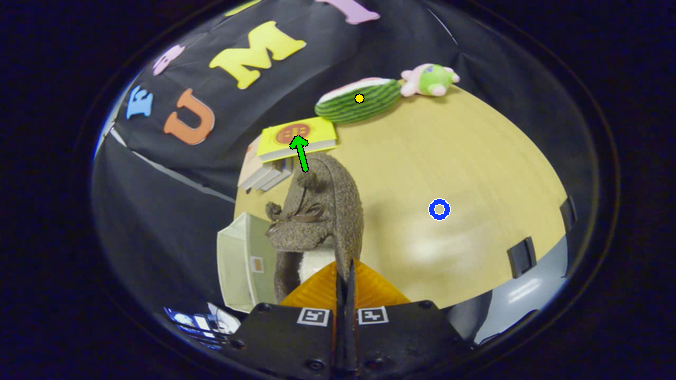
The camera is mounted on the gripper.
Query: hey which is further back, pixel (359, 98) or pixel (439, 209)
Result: pixel (359, 98)
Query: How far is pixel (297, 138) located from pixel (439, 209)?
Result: 48.0 centimetres
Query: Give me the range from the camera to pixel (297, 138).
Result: 53.0 centimetres
